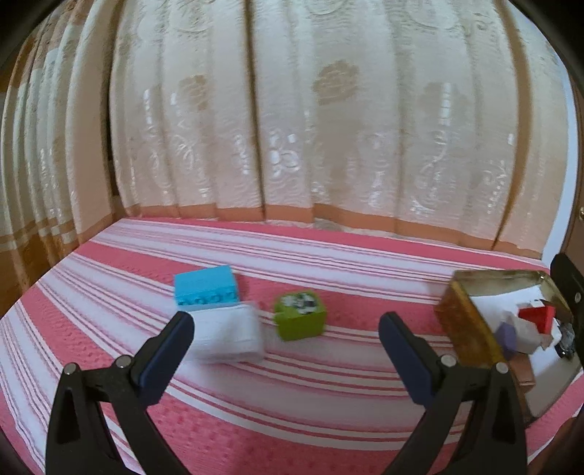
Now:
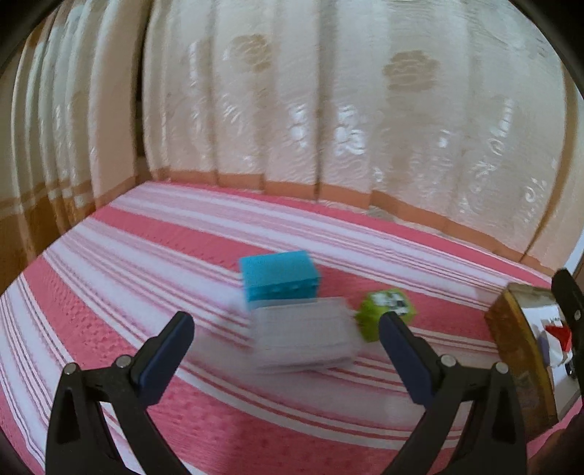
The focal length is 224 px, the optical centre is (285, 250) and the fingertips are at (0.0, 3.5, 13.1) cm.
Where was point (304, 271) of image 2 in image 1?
[222, 280]
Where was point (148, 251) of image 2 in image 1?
[116, 276]
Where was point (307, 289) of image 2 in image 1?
[223, 296]
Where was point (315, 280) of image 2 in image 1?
[231, 288]
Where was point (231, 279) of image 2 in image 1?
[173, 293]
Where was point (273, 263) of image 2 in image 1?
[200, 276]
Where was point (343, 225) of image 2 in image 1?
[284, 240]
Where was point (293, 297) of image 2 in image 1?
[210, 303]
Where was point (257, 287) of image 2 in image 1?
[183, 296]
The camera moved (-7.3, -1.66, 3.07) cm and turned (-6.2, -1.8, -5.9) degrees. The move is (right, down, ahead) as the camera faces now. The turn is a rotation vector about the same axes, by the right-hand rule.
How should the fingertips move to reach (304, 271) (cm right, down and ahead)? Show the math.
Same point in image 1: (222, 280)
Lens distortion: small
Without the rotation = (222, 280) rotated by (6.2, 1.8, 5.9) degrees = (228, 249)
Parallax in x = 228 - 304 = -76 px
Pixels from centre = 228 - 285 = -57 px
Depth = (focal length × move right - pixels from centre × move ahead) / parallax = (224 × (-7.3) - (-57) × 3.07) / (-76) = (-1635.2 - (-174.99)) / (-76) = -1460.21 / (-76) = 19.2 cm
Right of the camera = (x - centre x) × depth / focal length = (304 - 285) × 19.2 / 224 = 1.6 cm
Down from the camera = (y - centre y) × depth / focal length = (271 - 250) × 19.2 / 224 = 1.8 cm
From the fingertips = (right, down, depth) - fingertips = (1.6, 1.8, 19.2) - (0.0, 3.5, 13.1) = (1.6, -1.7, 6.1) cm
Between the fingers? no
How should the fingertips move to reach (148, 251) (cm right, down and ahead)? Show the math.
Same point in image 1: (116, 276)
Lens distortion: too large to triangulate
Depth by eye ≈ 23.7 cm
Right of the camera ≈ -16.8 cm
Down from the camera ≈ 0.2 cm
From the fingertips = (right, down, depth) - fingertips = (-16.8, 0.2, 23.7) - (0.0, 3.5, 13.1) = (-16.8, -3.3, 10.6) cm
Between the fingers? no
